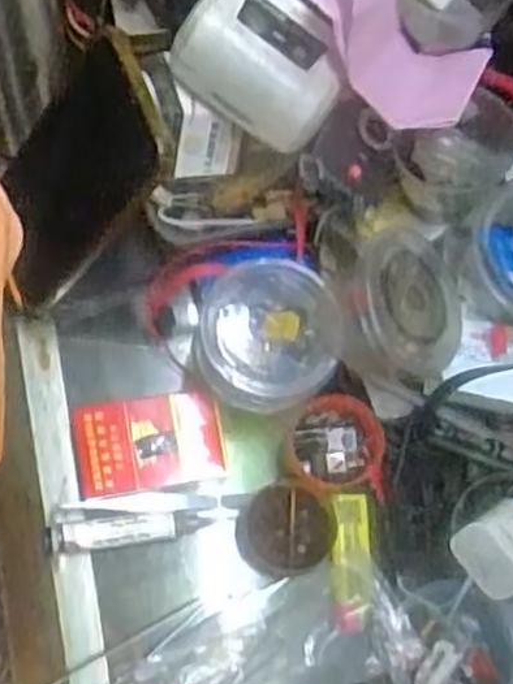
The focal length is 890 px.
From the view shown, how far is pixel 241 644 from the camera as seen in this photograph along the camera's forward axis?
512mm

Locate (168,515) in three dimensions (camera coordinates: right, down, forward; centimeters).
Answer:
(-5.2, 10.4, 51.9)

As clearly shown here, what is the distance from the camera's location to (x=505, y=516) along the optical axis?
49.6 cm

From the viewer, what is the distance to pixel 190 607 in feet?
1.707

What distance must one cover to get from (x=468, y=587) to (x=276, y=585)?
0.355 ft

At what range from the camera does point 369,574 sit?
0.506 m

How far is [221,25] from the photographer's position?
0.462 meters

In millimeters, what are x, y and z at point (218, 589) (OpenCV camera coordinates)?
(-23, 150, 525)

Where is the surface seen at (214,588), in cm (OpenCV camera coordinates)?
(-2.5, 14.9, 52.4)

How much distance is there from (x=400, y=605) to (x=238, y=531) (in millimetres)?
103

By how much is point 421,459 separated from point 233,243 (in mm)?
172

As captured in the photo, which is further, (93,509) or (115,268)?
(115,268)

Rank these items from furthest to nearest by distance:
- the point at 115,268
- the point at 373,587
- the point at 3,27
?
the point at 115,268, the point at 373,587, the point at 3,27

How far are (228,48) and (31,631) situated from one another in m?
0.345

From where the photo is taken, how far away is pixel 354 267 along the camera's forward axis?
499mm

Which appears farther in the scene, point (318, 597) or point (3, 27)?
point (318, 597)

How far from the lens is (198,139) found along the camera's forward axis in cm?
49.9

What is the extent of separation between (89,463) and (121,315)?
0.122m

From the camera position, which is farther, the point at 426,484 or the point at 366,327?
the point at 426,484

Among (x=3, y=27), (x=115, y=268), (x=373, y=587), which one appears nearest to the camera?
(x=3, y=27)

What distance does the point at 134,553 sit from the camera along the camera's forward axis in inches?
20.97

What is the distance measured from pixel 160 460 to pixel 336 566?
0.392ft

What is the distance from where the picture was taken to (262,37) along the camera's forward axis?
18.45 inches
